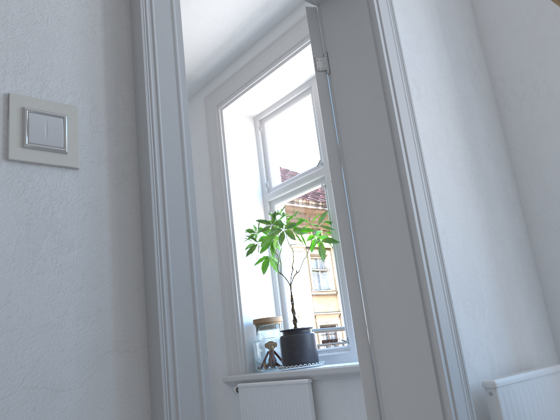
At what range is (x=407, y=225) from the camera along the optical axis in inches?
62.5

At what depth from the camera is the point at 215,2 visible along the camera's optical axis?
3222 mm

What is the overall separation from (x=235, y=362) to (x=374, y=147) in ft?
7.50

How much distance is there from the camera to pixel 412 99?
1851mm

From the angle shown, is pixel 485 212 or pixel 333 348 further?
pixel 333 348

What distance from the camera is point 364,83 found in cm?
177

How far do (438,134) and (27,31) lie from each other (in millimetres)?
1370

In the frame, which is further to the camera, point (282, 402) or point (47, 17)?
point (282, 402)

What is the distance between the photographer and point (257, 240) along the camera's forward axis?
384 cm

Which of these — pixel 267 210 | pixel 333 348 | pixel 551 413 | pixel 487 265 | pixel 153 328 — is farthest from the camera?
pixel 267 210

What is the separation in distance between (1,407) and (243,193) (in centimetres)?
310

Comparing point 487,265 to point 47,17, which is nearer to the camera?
point 47,17

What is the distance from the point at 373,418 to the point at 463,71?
1.40 metres

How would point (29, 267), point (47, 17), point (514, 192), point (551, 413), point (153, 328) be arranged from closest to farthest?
point (29, 267)
point (153, 328)
point (47, 17)
point (551, 413)
point (514, 192)

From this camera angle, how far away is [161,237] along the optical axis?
1.02 meters

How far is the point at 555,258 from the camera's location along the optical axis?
204cm

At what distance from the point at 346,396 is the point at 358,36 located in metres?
1.85

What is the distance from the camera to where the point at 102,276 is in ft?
3.19

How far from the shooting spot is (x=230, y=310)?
3641 millimetres

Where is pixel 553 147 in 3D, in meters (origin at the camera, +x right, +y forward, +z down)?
(1.07, 2.08, -0.24)

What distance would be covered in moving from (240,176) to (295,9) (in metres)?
1.22

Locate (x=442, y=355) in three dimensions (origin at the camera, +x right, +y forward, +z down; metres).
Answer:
(0.45, 1.48, 0.41)

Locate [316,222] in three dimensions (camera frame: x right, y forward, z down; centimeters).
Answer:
(25, 360, 8)
